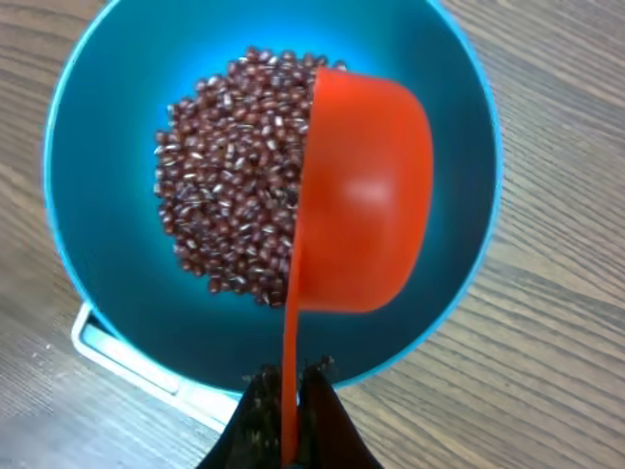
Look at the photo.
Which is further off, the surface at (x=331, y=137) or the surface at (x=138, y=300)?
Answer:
surface at (x=138, y=300)
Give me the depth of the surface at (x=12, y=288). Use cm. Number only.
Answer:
26.2
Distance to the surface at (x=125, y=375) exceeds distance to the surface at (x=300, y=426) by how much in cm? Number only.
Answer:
17.5
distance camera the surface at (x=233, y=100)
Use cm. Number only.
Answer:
19.9
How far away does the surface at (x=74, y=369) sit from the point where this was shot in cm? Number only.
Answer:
26.3
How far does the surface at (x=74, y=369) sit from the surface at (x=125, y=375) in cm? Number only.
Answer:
4.4
